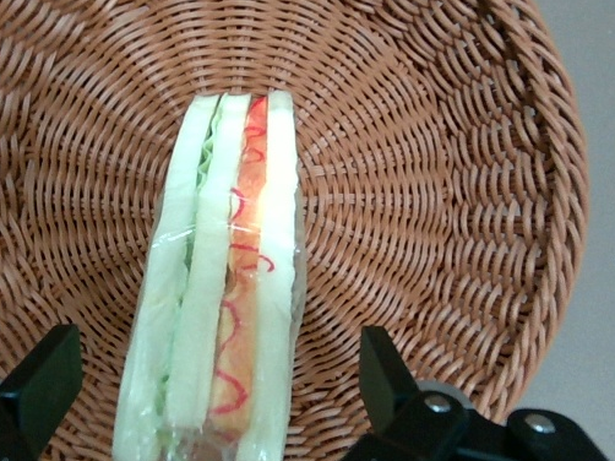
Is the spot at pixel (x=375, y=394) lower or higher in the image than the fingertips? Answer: lower
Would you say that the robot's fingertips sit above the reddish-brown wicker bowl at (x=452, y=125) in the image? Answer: no
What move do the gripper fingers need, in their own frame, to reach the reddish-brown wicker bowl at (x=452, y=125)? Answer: 0.11 metres right / 0.07 metres up / 0.09 metres forward
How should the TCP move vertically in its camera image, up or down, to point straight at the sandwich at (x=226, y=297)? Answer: up
